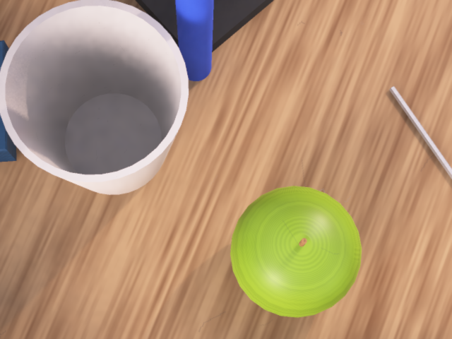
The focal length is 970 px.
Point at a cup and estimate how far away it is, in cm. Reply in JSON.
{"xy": [94, 94], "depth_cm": 48.7}
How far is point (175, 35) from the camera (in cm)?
49.0
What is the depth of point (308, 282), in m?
0.426
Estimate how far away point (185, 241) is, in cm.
48.1
